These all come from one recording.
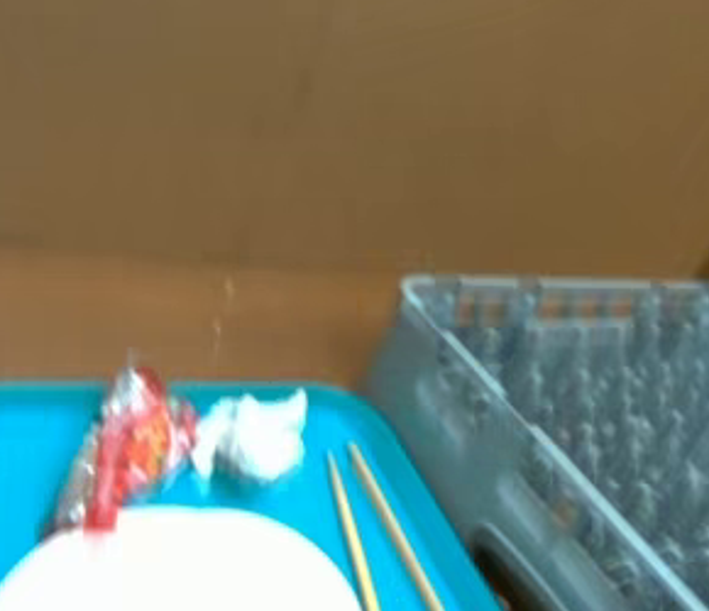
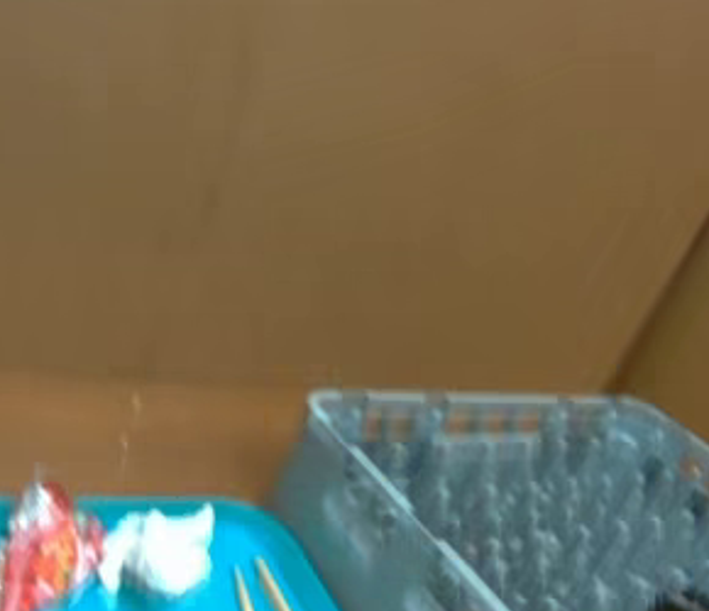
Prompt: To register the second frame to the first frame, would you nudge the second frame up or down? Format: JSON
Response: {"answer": "up"}

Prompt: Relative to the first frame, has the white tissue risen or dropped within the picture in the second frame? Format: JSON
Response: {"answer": "dropped"}

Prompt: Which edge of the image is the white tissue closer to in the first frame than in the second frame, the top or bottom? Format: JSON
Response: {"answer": "top"}

